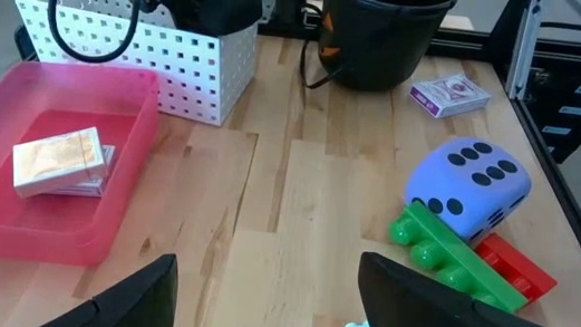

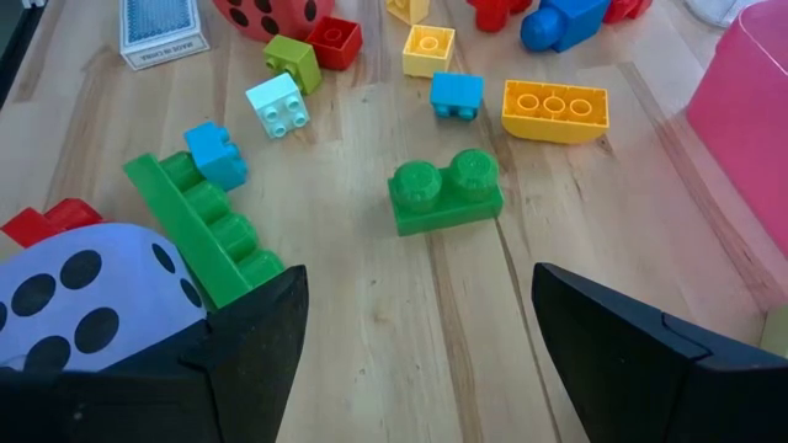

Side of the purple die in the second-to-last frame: right.
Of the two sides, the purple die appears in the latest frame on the left.
